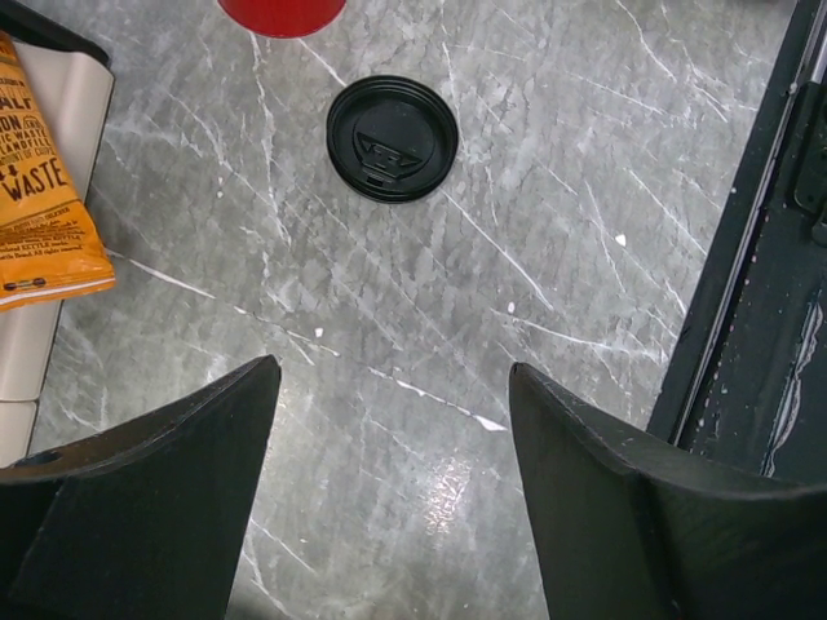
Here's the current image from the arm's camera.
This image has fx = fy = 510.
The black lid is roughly 92 mm across.
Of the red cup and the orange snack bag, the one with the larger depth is the red cup.
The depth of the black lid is 364 mm.
